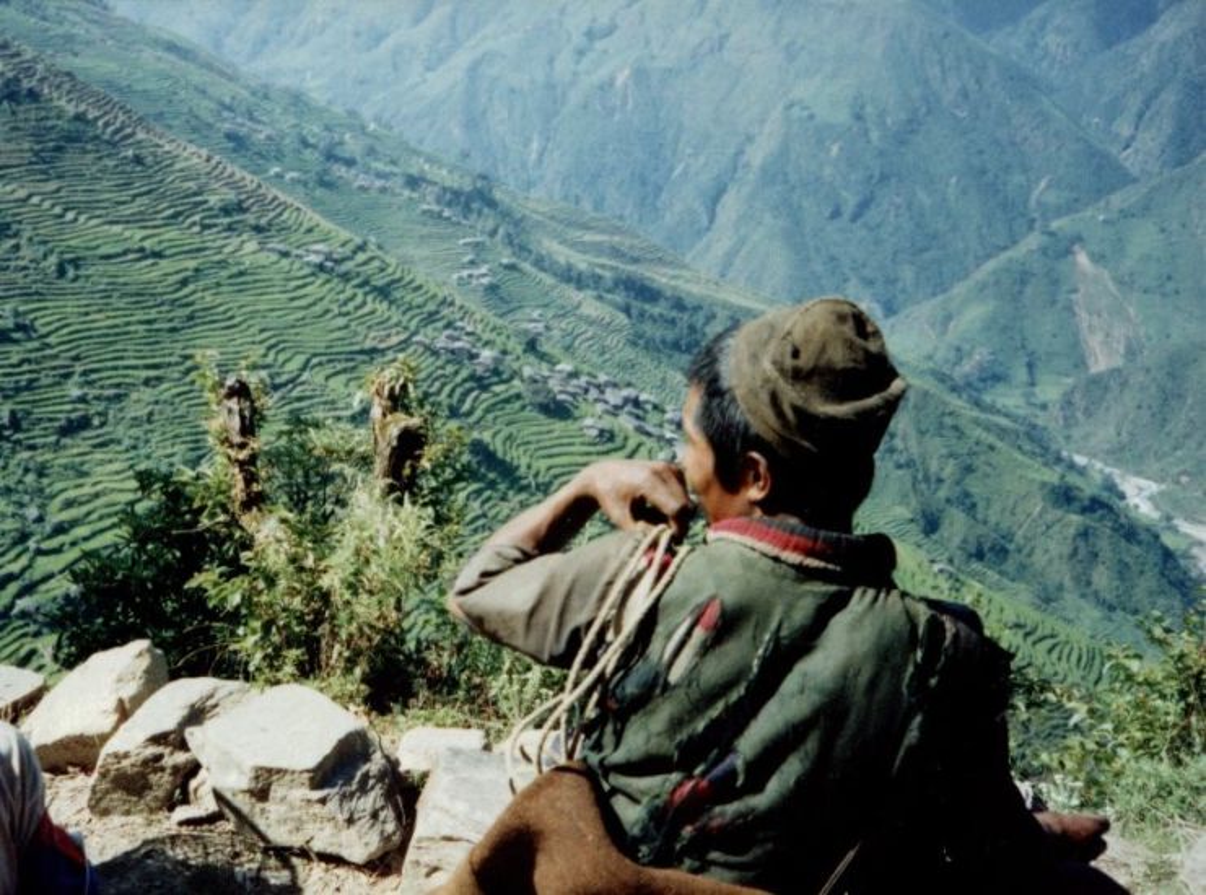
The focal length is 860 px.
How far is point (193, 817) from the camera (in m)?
3.260
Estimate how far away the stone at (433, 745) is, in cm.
370.3
